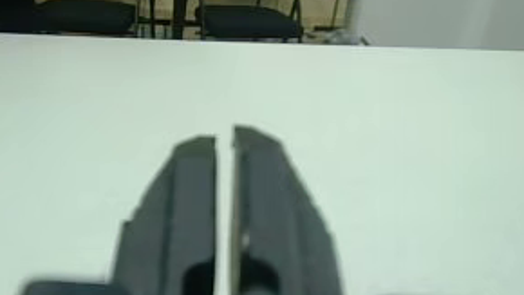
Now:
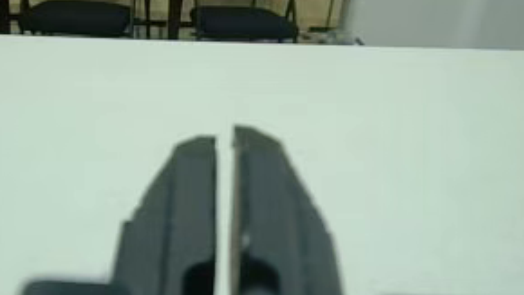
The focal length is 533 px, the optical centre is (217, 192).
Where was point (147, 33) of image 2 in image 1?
[151, 32]
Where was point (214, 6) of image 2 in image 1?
[218, 5]
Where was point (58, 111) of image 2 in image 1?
[60, 111]
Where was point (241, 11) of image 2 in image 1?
[245, 10]
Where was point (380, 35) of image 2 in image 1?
[386, 35]
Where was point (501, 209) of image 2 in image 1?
[504, 212]
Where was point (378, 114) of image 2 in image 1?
[381, 116]
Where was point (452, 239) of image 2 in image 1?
[454, 243]
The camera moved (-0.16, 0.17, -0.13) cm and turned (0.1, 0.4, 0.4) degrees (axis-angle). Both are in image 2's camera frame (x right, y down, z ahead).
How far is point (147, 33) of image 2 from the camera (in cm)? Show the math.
Match in image 1: (151, 32)
Lens distortion: small
Corrected for the turn = (151, 32) rotated by (-0.1, -0.4, -0.4) degrees = (146, 33)
Shift in x = 146 - 147 = -1 px, too small to triangulate
Depth ≈ 246.1 cm
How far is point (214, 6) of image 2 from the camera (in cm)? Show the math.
Match in image 1: (218, 5)
Lens distortion: small
Corrected for the turn = (218, 5) rotated by (-0.1, -0.4, -0.4) degrees = (213, 6)
Shift in x = 213 - 214 = -1 px, too small to triangulate
Depth ≈ 237.5 cm
